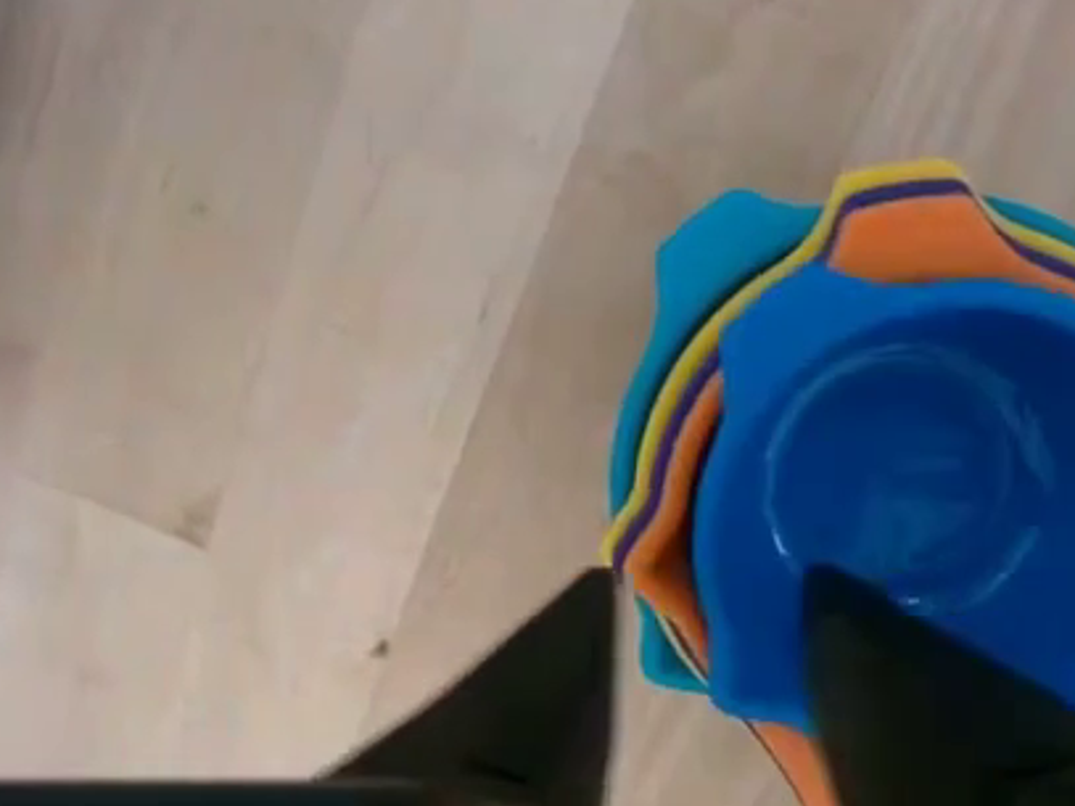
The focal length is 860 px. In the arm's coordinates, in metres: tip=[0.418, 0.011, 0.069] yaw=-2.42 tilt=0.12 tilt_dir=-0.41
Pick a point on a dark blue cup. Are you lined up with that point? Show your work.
Dark blue cup: pixel (949, 484)
Where the gripper would land: (719, 612)
Error right in the picture ≈ 0.034 m
Error up in the picture ≈ 0.013 m
Picture right, in the arm's axes = (cos(yaw), sin(yaw)) = (cos(-2.42), sin(-2.42)) = (-0.751, -0.661)
Picture up, in the arm's axes = (-sin(yaw), cos(yaw)) = (0.661, -0.751)
Move = error right * picture right + error up * picture up = 0.034 * (-0.751, -0.661) + 0.013 * (0.661, -0.751) = (-0.017, -0.032) m
Target = tip + move = (0.418, 0.011) + (-0.017, -0.032) = (0.401, -0.021) m
Length of the move = sqrt((-0.017)^2 + (-0.032)^2) = 0.036 m
Lined up (within 0.02 m)? 0.036 >= 0.02, so no
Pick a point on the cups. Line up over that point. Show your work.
Cups: pixel (711, 553)
Where the gripper would land: (719, 612)
Error right in the picture ≈ -0.001 m
Error up in the picture ≈ 0.009 m
Picture right, in the arm's axes = (cos(yaw), sin(yaw)) = (cos(-2.42), sin(-2.42)) = (-0.751, -0.661)
Picture up, in the arm's axes = (-sin(yaw), cos(yaw)) = (0.661, -0.751)
Move = error right * picture right + error up * picture up = -0.001 * (-0.751, -0.661) + 0.009 * (0.661, -0.751) = (0.007, -0.006) m
Target = tip + move = (0.418, 0.011) + (0.007, -0.006) = (0.425, 0.005) m
Length of the move = sqrt(0.007^2 + (-0.006)^2) = 0.009 m
Lined up to begin with (within 0.02 m)? 0.009 < 0.02, so yes
